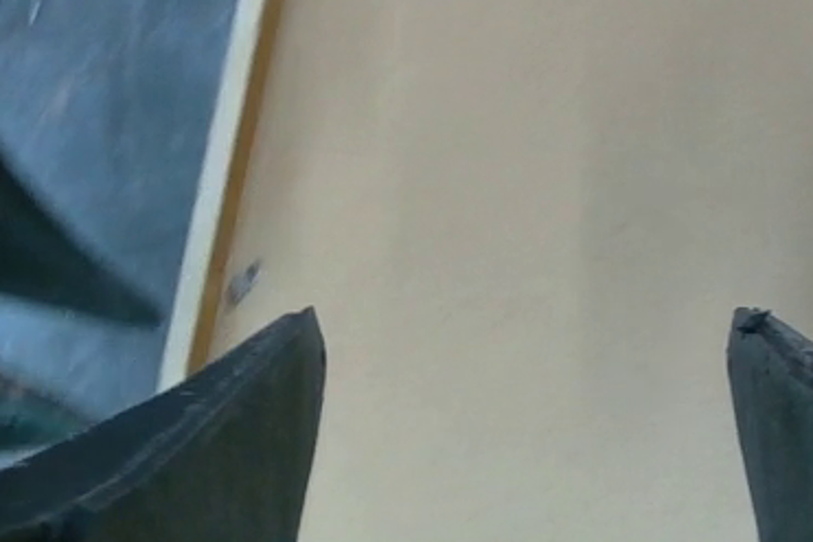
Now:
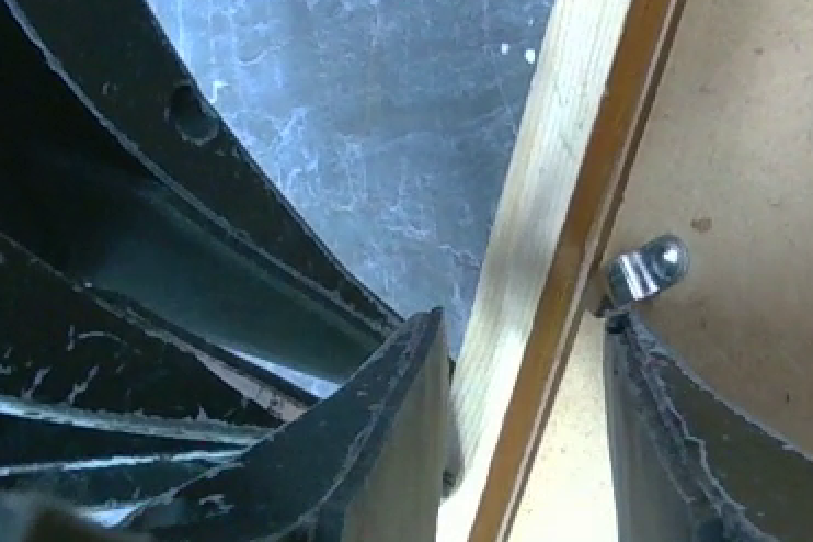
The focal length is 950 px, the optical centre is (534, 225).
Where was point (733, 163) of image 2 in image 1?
[275, 225]
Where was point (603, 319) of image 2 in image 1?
[233, 309]
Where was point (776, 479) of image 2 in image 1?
on the gripper
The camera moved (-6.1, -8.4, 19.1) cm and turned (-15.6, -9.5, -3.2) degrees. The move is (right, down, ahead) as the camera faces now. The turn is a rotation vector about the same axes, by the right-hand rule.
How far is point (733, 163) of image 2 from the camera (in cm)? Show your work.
In image 1: (275, 225)
Lens distortion: small
Corrected for the turn = (275, 225) rotated by (15.6, 9.5, 3.2) degrees = (440, -47)
Parallax in x = 440 - 733 = -293 px
Pixels from centre = 440 - 534 = -94 px
Depth = (focal length * move right - pixels from centre * move ahead) / parallax = (950 * (-6.1) - (-94) * 19.1) / (-293) = (-5795 - (-1795.4)) / (-293) = -3999.6 / (-293) = 13.7 cm
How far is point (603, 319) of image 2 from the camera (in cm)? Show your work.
In image 1: (233, 309)
Lens distortion: small
Corrected for the turn = (233, 309) rotated by (15.6, 9.5, 3.2) degrees = (400, 37)
Parallax in y = 37 - 319 = -282 px
Pixels from centre = 37 - 225 = -188 px
Depth = (focal length * move down - pixels from centre * move ahead) / parallax = (950 * (-8.4) - (-188) * 19.1) / (-282) = (-7980 - (-3590.8)) / (-282) = -4389.2 / (-282) = 15.6 cm
